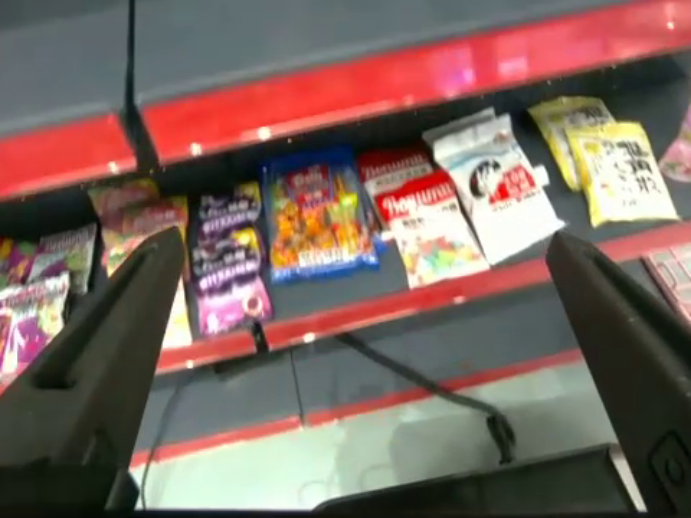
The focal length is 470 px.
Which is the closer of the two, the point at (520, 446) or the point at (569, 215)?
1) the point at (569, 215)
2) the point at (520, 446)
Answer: 1) the point at (569, 215)
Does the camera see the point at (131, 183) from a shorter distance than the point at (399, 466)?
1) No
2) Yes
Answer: 2) Yes
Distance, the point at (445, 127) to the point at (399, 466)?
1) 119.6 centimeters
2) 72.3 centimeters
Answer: 2) 72.3 centimeters
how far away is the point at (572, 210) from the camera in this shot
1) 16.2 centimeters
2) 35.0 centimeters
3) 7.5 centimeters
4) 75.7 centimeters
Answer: 4) 75.7 centimeters
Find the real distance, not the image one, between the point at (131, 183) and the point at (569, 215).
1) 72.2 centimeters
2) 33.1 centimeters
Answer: 1) 72.2 centimeters
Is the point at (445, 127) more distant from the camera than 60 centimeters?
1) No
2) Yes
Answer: 2) Yes
